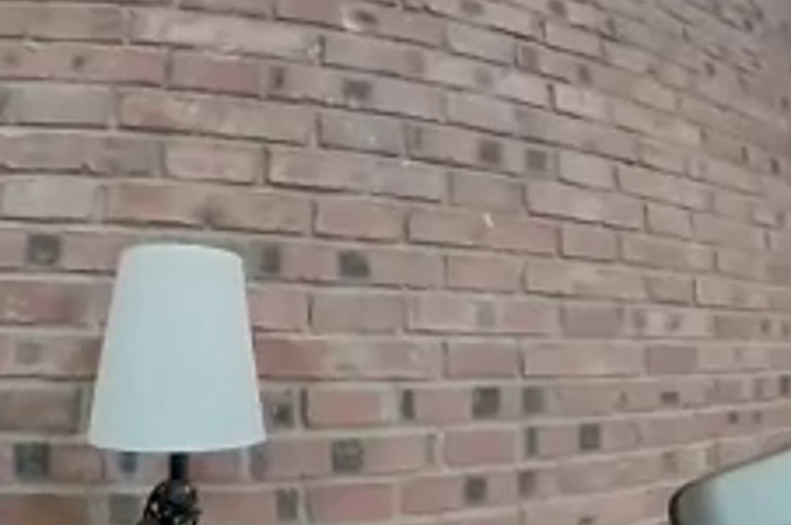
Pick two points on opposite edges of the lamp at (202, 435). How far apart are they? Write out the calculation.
Real size ~ 13.6 cm
Endpoints: (104, 448), (264, 427)
Size in the image = sqrt((264 - 104)**2 + (448 - 427)**2) = 161 px
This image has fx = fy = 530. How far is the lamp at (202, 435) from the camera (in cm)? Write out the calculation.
Distance from the camera = focal length * real size / size in the image = 530 * 13.6 / 161 = 44.8 cm
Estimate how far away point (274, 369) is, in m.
0.61
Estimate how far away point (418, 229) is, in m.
0.69
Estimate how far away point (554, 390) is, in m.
0.74
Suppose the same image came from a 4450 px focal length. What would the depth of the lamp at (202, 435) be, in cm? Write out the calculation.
Distance from the camera = focal length * real size / size in the image = 4450 * 13.6 / 161 = 375.9 cm
